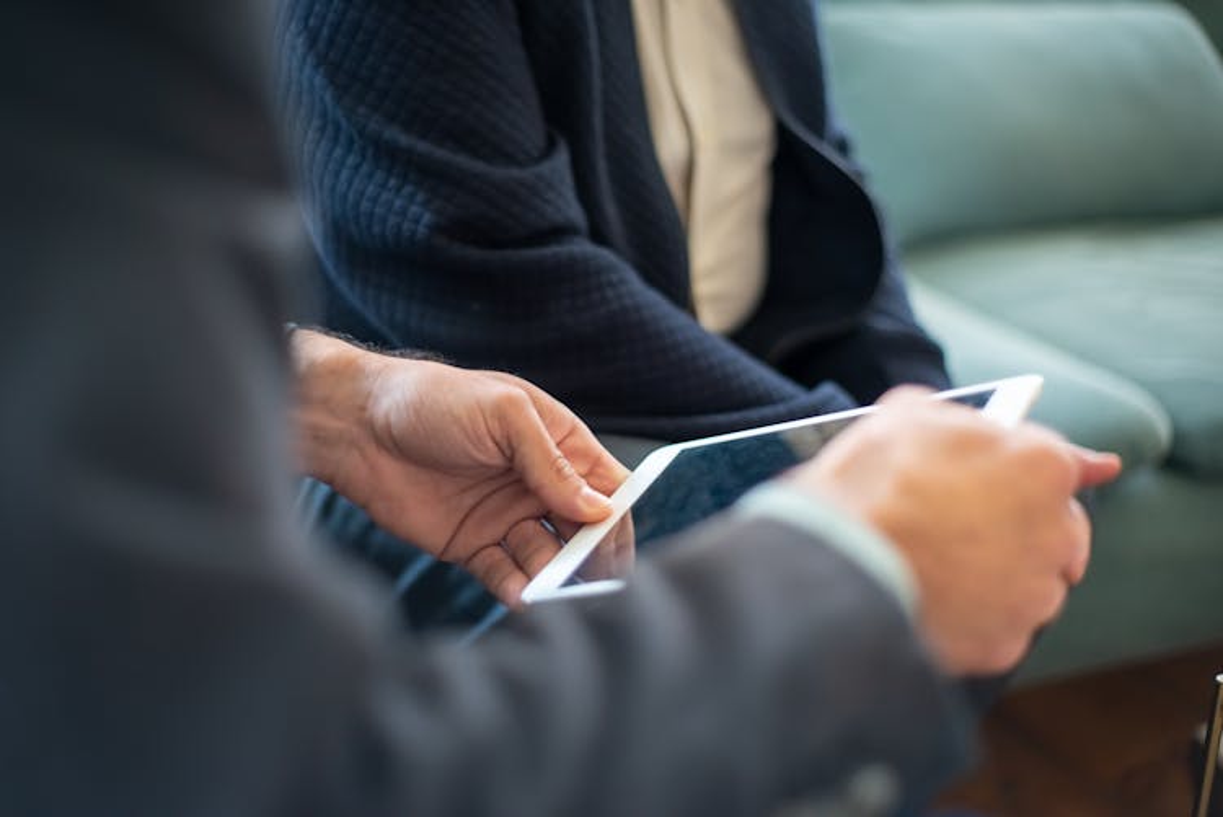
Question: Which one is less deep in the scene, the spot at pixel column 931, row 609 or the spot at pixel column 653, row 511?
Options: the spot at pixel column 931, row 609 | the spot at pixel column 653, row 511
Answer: the spot at pixel column 931, row 609

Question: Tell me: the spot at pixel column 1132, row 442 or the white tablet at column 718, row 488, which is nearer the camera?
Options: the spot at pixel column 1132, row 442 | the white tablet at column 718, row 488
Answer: the white tablet at column 718, row 488

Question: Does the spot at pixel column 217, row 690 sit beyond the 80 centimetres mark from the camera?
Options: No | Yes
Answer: No

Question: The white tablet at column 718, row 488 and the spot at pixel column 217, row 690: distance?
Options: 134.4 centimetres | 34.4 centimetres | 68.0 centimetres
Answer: 34.4 centimetres

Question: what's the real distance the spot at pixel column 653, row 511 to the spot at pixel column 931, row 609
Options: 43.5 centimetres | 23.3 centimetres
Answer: 23.3 centimetres

